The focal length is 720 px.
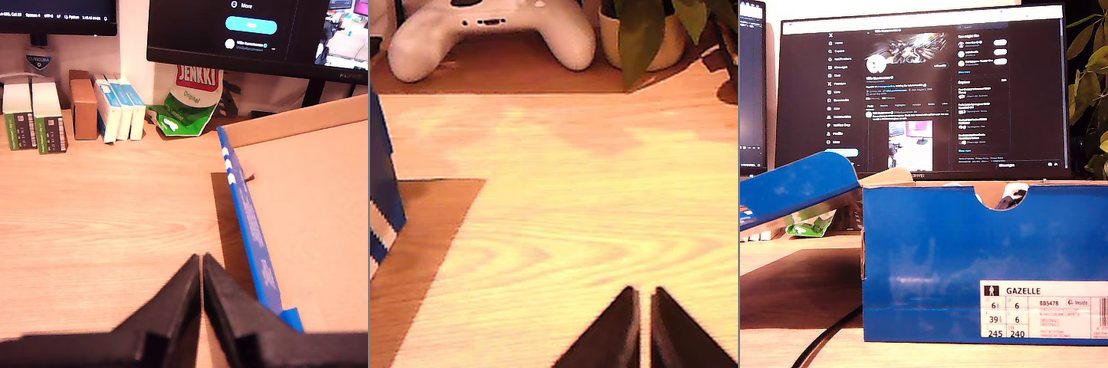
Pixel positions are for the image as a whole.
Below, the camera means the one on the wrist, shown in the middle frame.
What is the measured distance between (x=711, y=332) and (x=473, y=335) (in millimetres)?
107

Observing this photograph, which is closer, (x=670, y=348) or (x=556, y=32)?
(x=670, y=348)

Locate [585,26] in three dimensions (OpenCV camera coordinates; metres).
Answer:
(0.024, -0.123, 0.553)

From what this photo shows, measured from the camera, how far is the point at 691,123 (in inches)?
18.52

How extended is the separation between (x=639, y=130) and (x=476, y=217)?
0.420ft

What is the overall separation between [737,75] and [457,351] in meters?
0.26

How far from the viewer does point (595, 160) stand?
1.463 ft

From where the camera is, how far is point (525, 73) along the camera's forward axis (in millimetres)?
563

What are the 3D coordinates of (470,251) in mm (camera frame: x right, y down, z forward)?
(-43, 35, 383)

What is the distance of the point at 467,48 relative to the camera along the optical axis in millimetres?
617

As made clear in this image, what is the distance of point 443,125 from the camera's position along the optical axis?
0.51 meters

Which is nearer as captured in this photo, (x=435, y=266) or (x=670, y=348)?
(x=670, y=348)

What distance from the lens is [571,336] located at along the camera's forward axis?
324mm

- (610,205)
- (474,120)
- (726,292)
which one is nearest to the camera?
(726,292)

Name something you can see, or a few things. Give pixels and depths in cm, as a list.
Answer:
- white game controller [488, 27]: 56.5 cm

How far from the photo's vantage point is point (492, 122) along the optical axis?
1.642 feet

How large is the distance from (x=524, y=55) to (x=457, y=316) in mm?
300

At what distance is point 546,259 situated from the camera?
0.37 meters
